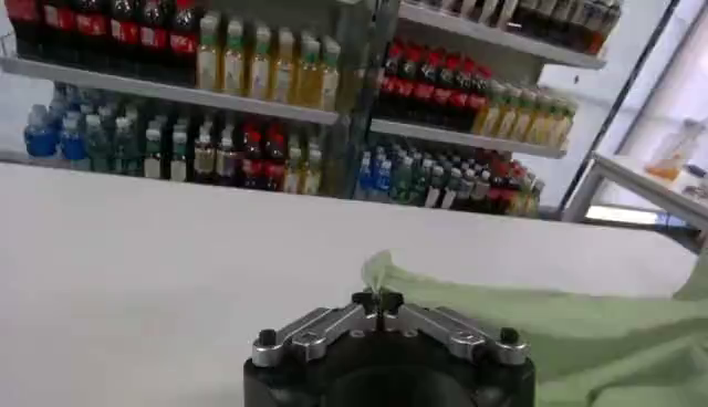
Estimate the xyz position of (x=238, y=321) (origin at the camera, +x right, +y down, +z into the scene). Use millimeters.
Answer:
(-99, 96, 309)

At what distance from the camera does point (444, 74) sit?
4.134 feet

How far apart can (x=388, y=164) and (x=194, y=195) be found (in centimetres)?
96.1

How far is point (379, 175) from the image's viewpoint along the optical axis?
1.345m

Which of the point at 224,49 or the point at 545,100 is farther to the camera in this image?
the point at 545,100

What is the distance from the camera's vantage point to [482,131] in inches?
54.64

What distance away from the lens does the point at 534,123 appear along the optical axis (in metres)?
1.421

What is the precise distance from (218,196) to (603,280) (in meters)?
0.552

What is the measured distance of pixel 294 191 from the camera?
4.206 feet

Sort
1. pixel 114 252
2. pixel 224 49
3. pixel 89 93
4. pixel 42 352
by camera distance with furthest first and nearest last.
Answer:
pixel 89 93, pixel 224 49, pixel 114 252, pixel 42 352

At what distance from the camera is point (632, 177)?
48.67 inches

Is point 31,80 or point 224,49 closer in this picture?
point 224,49

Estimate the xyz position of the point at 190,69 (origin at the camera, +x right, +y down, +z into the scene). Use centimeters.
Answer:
(-48.4, -41.0, 106.9)

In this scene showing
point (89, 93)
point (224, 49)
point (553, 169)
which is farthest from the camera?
point (553, 169)

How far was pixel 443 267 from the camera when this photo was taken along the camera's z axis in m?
0.455

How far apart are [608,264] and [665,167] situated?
1016mm

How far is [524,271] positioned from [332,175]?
85.3 cm

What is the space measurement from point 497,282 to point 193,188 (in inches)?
15.93

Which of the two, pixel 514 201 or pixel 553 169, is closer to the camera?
pixel 514 201

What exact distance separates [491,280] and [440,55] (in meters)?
1.050

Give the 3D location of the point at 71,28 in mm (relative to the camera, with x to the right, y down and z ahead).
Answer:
(-734, -466, 938)

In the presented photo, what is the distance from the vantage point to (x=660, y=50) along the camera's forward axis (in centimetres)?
214.8

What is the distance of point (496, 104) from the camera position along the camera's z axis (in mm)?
1343
